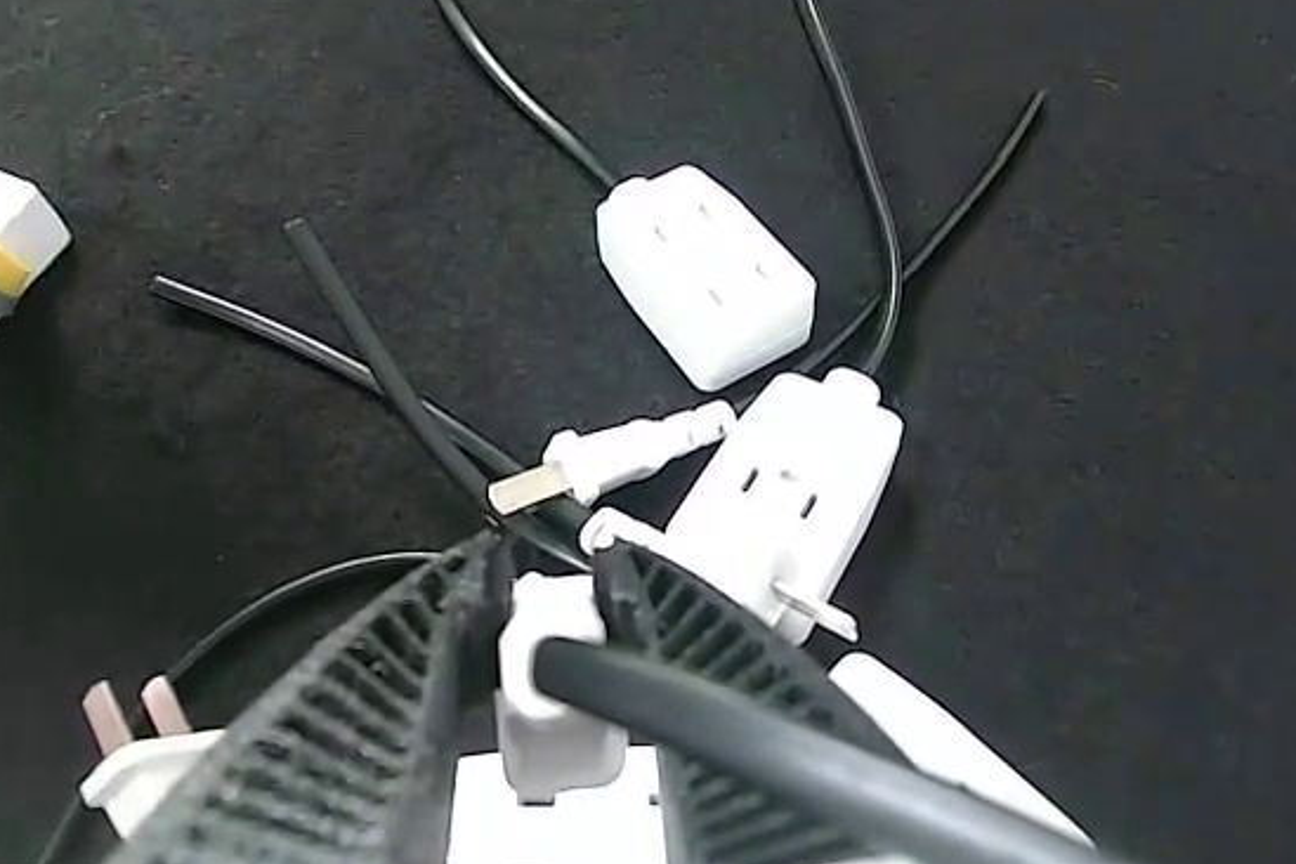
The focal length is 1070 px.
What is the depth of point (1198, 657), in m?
0.199
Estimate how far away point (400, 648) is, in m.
0.110
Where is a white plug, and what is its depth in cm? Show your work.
Position in the image: (721, 293)
Edges: (631, 179), (776, 360)
Span in the image = √((776 - 631)² + (360 - 179)²) = 232 px
Actual span ≈ 5.3 cm
Depth = focal length · actual span / span in the image = 1070 · 5.3 / 232 = 24.4 cm
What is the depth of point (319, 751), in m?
0.095
